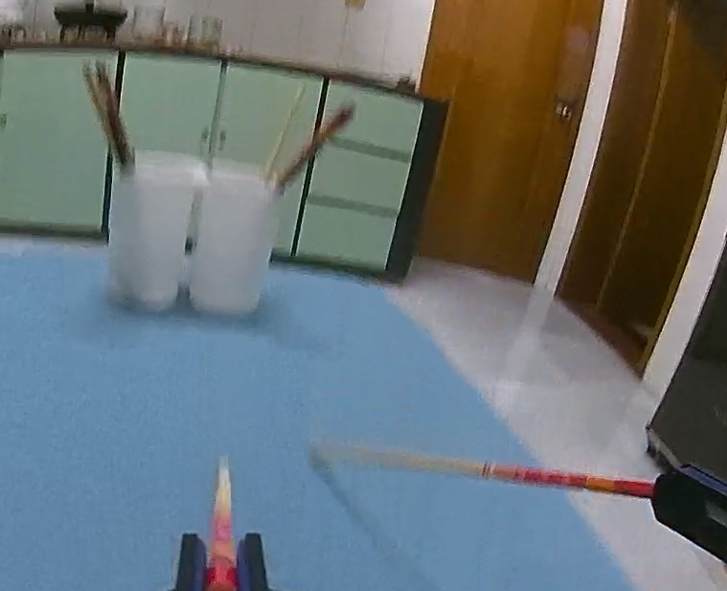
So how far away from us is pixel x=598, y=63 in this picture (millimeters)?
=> Roughly 2794 millimeters.
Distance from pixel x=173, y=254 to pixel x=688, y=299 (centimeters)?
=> Roughly 222.8 centimeters.
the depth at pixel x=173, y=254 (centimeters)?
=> Roughly 50.3 centimeters.
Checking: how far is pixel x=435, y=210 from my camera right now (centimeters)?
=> Roughly 295.9 centimeters.
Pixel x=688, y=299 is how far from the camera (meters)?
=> Roughly 2.147 meters.
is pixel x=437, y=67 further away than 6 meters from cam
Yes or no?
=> No.
